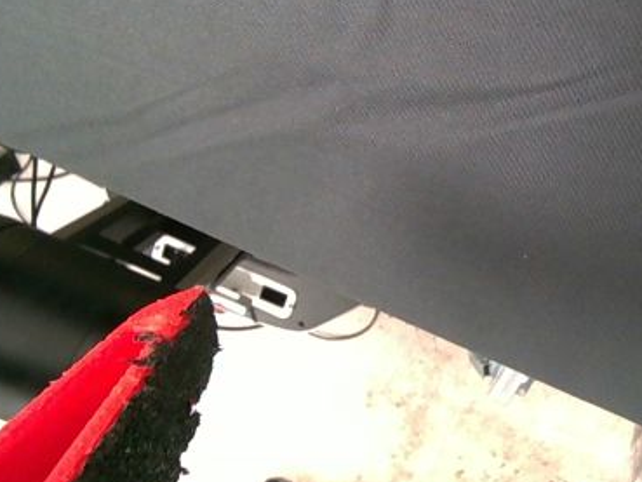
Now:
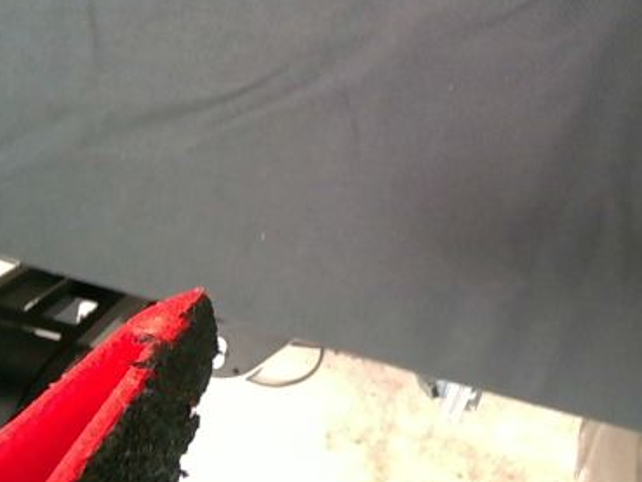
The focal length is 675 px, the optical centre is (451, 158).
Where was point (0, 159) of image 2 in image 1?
[231, 124]
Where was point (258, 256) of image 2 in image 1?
[511, 278]
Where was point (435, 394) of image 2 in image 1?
[486, 372]
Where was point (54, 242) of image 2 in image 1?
[270, 227]
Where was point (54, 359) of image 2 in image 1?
hidden
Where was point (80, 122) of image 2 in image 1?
[339, 94]
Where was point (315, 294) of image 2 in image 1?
[566, 331]
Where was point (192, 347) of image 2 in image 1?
on the gripper
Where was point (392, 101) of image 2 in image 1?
out of view
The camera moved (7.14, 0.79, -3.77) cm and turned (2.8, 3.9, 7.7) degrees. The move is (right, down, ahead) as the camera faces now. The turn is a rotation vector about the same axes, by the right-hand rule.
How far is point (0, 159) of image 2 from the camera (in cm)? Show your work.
Match in image 1: (231, 124)
Lens distortion: too large to triangulate
Estimated depth ≈ 20.6 cm
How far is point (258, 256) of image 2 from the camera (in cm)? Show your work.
Match in image 1: (511, 278)
Lens distortion: small
With the camera's turn undone = (511, 278) rotated by (-2.8, -3.9, -7.7) degrees = (483, 306)
Shift in x = 483 - 258 = 225 px
Pixels from centre = 483 - 451 = 32 px
Depth = (focal length * move right - pixels from centre * move ahead) / shift = (675 * 7.14 - 32 * (-3.77)) / 225 = (4819.5 - (-120.64)) / 225 = 4940.14 / 225 = 22.0 cm
